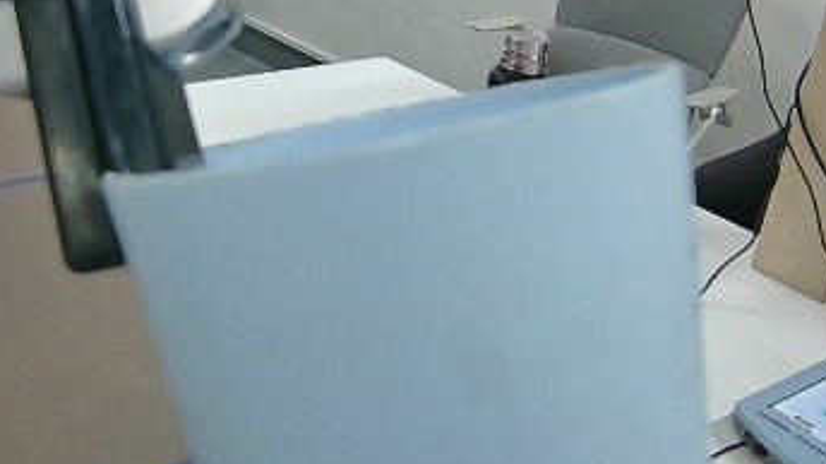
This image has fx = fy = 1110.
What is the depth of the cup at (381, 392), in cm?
19.3
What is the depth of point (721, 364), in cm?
107.2
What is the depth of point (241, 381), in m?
0.184
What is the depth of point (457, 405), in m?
0.182
